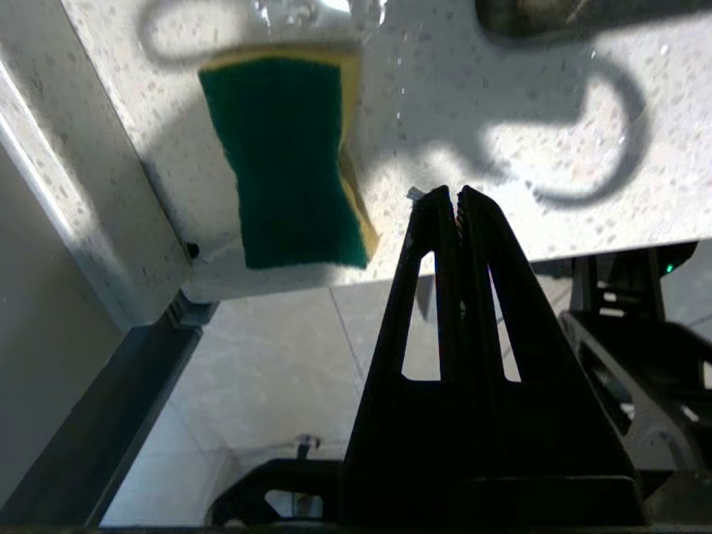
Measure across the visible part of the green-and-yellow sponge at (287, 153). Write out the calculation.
Physical size ≈ 9.7 cm
Endpoints: (277, 43), (299, 265)
Apparent size = √((299 − 277)² + (265 − 43)²) = 223 px
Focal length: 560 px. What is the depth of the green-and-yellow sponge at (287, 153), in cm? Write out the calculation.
Distance from the camera = focal length × physical size / apparent size = 560 × 9.7 / 223 = 24.4 cm
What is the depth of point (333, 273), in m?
0.276
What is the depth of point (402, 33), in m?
0.224
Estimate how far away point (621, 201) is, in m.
0.249
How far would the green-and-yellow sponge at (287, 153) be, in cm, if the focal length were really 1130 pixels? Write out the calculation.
Distance from the camera = focal length × physical size / apparent size = 1130 × 9.7 / 223 = 49.2 cm
